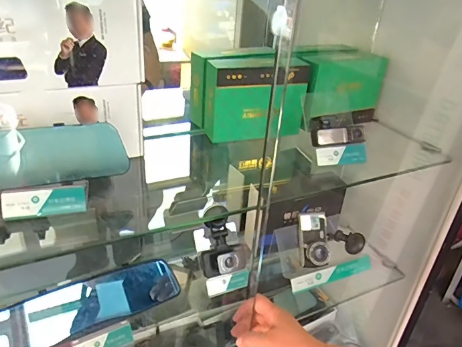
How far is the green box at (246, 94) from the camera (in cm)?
69.0
